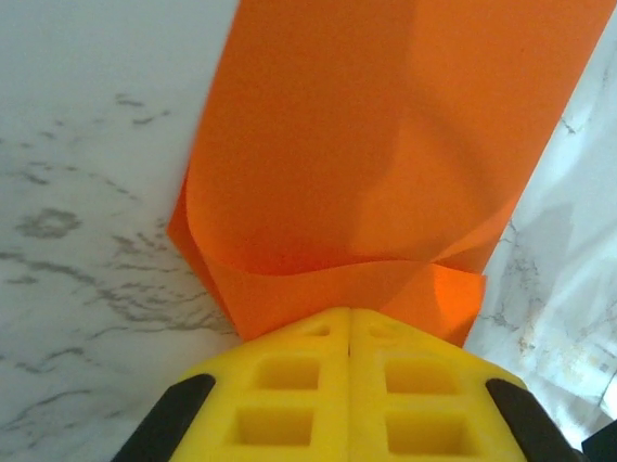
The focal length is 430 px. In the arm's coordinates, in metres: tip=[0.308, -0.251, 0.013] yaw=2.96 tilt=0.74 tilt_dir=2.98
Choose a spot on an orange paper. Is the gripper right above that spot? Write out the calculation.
Orange paper: at (396, 77)
Where the gripper would land: (341, 325)
Gap right in the picture ~ 0.012 m
Gap up in the picture ~ 0.054 m
Picture right, in the arm's axes = (cos(yaw), sin(yaw)) = (cos(2.96), sin(2.96)) = (-0.984, 0.181)
Picture up, in the arm's axes = (-sin(yaw), cos(yaw)) = (-0.181, -0.984)
Move = gap right * picture right + gap up * picture up = 0.012 * (-0.984, 0.181) + 0.054 * (-0.181, -0.984) = (-0.022, -0.051) m
New position = tip + move = (0.308, -0.251) + (-0.022, -0.051) = (0.286, -0.302) m
Distance to move = sqrt((-0.022)**2 + (-0.051)**2) = 0.056 m
Lined up (within 0.02 m)? 0.056 >= 0.02, so no
